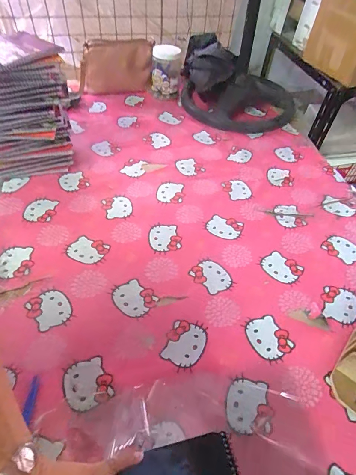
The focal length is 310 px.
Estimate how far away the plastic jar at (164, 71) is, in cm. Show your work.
Opposite edges: (167, 44), (165, 98)
True size ≈ 19.2 cm
Size in the image = sqrt((167 - 165)^2 + (98 - 44)^2) = 54 px
Distance = focal length * true size / size in the image = 310 * 19.2 / 54 = 110.2 cm
